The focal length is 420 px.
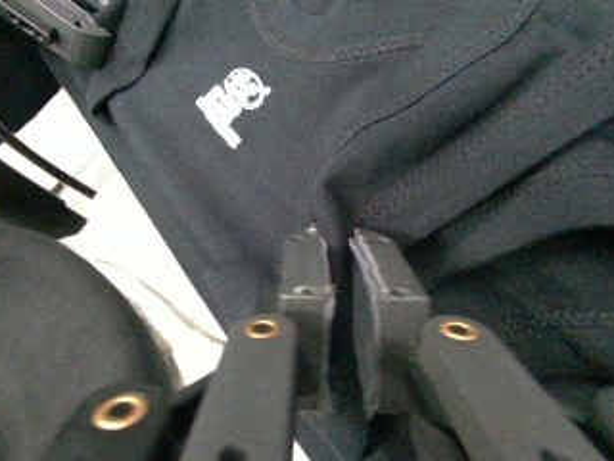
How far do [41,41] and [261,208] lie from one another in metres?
0.132

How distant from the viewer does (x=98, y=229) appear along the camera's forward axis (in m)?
0.278

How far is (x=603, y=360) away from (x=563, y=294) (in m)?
0.013

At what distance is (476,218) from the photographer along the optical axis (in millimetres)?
85

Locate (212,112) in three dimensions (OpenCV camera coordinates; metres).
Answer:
(-0.032, -0.039, 0.137)

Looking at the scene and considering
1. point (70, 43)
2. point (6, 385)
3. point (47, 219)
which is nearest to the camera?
point (70, 43)

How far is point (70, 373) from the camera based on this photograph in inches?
8.08

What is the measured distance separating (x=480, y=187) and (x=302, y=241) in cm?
3.8

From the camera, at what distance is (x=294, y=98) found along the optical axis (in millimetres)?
110

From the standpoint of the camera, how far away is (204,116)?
0.460 feet

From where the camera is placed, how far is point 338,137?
3.71 inches

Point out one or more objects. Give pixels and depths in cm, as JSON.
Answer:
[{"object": "cloth", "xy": [461, 193], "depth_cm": 8.2}]

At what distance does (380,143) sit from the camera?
0.287ft

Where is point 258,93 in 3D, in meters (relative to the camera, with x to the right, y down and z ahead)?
(-0.015, -0.040, 0.122)

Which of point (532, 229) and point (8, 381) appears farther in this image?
point (8, 381)

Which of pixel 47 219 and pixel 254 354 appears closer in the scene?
pixel 254 354

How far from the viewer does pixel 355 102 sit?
9.6cm
